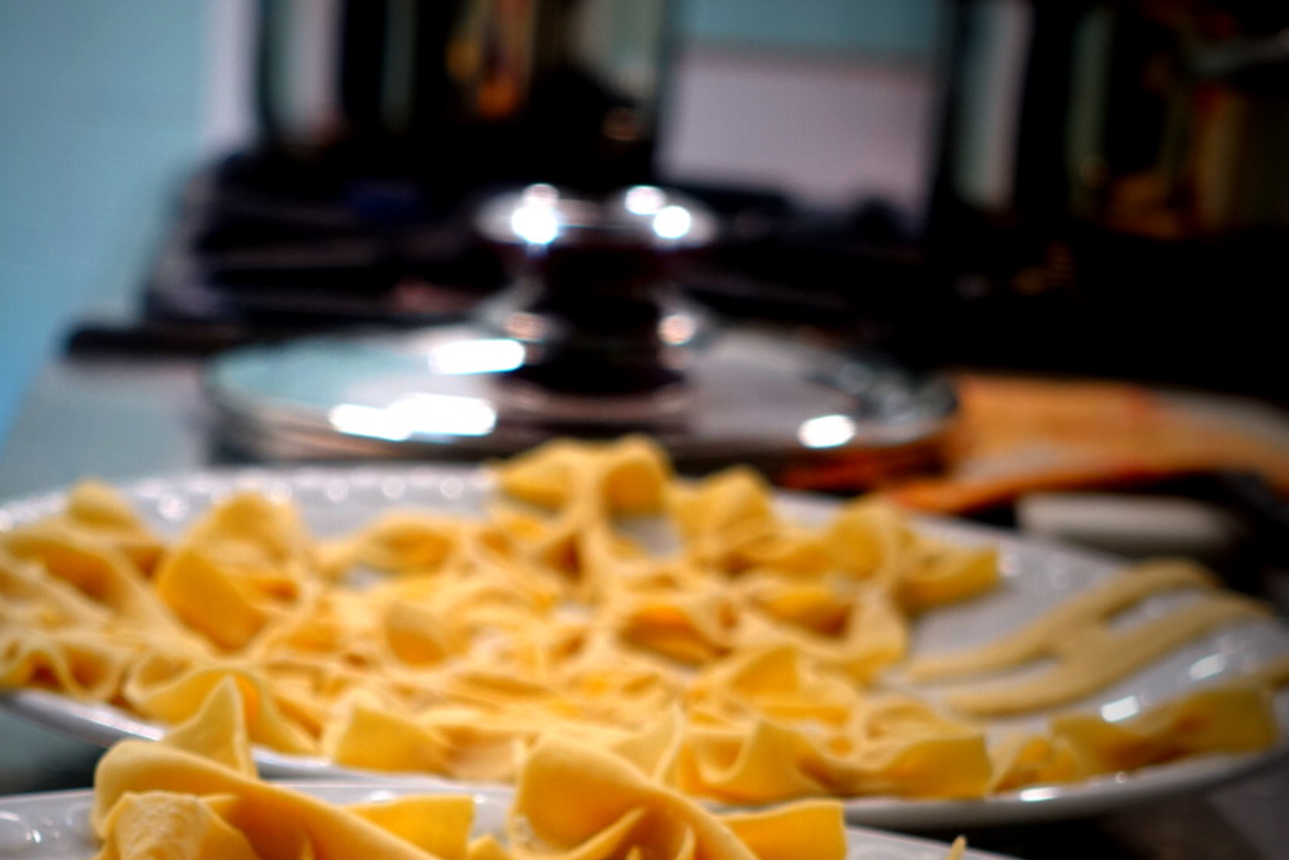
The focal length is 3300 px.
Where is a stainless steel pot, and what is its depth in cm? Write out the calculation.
Location: (465, 32)
Opposite edges: (263, 18), (667, 46)
Apparent size = sqrt((667 - 263)^2 + (46 - 18)^2) = 405 px
Actual size ≈ 17.5 cm
Distance from the camera = focal length * actual size / apparent size = 3300 * 17.5 / 405 = 142.6 cm
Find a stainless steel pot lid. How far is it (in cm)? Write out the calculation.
Location: (509, 417)
Opposite edges: (215, 395), (954, 409)
Apparent size = sqrt((954 - 215)^2 + (409 - 395)^2) = 739 px
Actual size ≈ 24.7 cm
Distance from the camera = focal length * actual size / apparent size = 3300 * 24.7 / 739 = 110.3 cm
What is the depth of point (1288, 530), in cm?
102.7
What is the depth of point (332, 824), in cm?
81.3
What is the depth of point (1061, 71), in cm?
121.4
